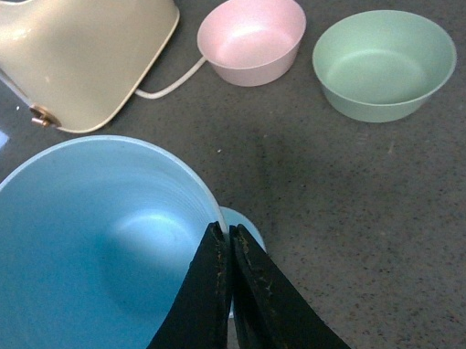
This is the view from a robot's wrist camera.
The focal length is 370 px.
Planning a pinch grasp: is the green bowl near x=384, y=64 narrower than the 9 centimetres finger gap?
A: No
B: Yes
A

Quick one: depth of the green bowl near x=384, y=64?
A: 37.1 centimetres
B: 73.5 centimetres
A

